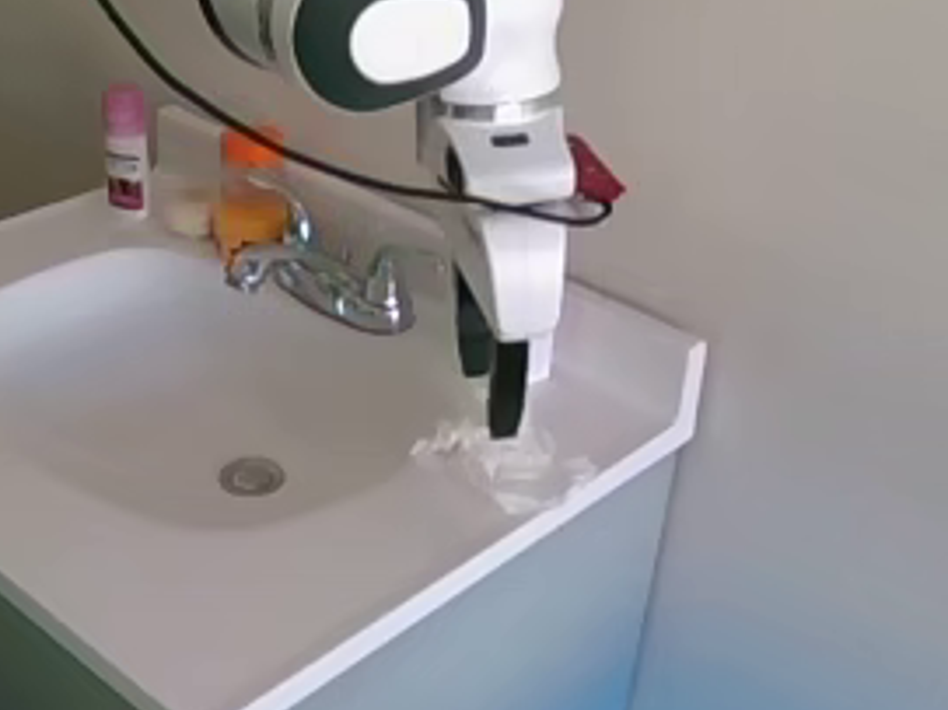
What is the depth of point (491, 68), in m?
0.77
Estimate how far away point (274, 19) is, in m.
0.73
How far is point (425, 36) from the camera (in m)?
0.72
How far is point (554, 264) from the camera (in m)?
0.78
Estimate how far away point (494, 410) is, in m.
0.88
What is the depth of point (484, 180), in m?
0.76
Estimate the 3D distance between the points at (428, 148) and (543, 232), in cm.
9.4
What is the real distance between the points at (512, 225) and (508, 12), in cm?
11.4
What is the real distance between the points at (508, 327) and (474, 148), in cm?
10.2
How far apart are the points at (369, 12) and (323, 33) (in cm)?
2.5
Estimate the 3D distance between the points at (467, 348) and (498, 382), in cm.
9.8
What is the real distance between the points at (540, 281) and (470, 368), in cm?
18.8
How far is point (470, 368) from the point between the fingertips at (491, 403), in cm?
4.1
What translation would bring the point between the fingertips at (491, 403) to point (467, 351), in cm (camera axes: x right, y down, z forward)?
-1.5, -3.8, 2.1
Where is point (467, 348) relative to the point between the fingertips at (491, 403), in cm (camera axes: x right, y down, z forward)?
-1.5, -4.0, 2.0
